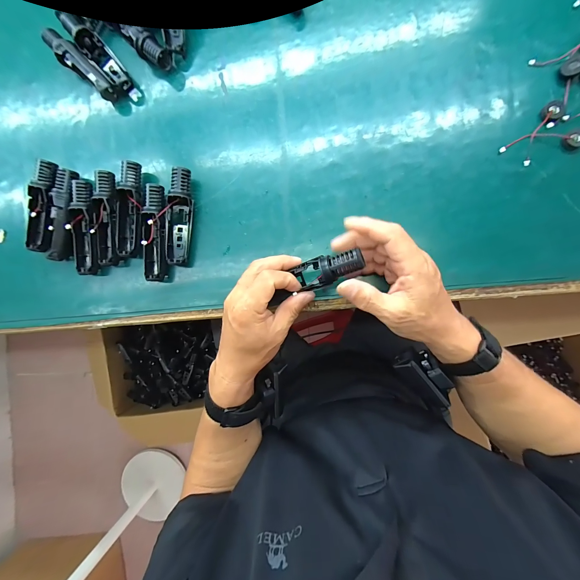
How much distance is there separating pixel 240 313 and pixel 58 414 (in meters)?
1.717

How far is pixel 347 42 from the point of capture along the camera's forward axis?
0.340 metres

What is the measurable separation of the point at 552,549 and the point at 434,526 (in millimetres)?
69

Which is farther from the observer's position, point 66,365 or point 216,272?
point 66,365

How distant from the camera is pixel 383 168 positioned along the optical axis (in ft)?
1.087

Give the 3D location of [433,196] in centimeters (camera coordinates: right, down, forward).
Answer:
(17.2, -11.2, 32.2)

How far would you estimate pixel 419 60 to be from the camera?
33.0 centimetres

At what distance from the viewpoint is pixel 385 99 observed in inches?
13.15

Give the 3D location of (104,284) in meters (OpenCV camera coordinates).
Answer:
(-0.264, -0.008, 0.380)

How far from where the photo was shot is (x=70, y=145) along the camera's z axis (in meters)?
0.387

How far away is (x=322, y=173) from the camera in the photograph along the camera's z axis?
341 mm

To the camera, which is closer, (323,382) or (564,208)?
(564,208)

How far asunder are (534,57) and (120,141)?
527 millimetres

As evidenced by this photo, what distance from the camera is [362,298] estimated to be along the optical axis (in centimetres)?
25.3

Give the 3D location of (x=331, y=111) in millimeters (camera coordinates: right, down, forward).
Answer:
(53, -228, 341)

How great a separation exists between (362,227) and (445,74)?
0.816ft

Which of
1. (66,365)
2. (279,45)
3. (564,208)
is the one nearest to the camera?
(564,208)

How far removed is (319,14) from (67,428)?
1908mm

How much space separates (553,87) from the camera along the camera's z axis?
1.006 feet

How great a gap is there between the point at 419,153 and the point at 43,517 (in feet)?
6.869

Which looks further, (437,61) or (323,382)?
(323,382)

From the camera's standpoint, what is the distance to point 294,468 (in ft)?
0.880

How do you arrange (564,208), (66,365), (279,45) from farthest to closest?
(66,365) → (279,45) → (564,208)
